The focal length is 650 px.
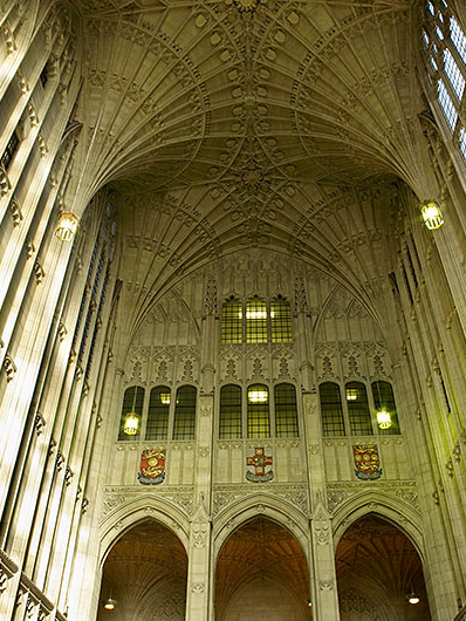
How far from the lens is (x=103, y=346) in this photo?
25.0 m

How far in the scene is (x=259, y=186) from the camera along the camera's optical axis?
28120mm

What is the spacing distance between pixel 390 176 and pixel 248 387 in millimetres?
10333

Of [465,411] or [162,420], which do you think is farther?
[162,420]

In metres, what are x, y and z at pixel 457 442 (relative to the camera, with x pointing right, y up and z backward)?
(6.76, -3.97, -19.41)

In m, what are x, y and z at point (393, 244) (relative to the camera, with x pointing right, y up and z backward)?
(6.65, 2.73, -26.67)

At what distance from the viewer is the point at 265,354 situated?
26952mm

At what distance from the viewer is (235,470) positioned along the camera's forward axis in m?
23.6

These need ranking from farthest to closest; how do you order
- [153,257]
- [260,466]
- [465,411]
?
[153,257]
[260,466]
[465,411]

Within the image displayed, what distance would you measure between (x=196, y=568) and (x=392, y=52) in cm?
1840

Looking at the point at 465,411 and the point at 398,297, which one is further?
the point at 398,297

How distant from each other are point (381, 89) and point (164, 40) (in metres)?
7.65

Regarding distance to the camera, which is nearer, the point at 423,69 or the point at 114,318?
the point at 423,69

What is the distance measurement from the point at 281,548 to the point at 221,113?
58.1 feet

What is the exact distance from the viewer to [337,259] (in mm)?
28310

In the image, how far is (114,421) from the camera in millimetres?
24738

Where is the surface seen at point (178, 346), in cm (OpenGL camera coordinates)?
(-228, -150, -2731)

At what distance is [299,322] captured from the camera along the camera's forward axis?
27.5 m

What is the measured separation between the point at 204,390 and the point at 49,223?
369 inches

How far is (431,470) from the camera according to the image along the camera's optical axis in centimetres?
2200

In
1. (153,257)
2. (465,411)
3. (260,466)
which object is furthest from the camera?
(153,257)

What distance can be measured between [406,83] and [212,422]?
13911 mm

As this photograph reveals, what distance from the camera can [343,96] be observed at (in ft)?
75.1
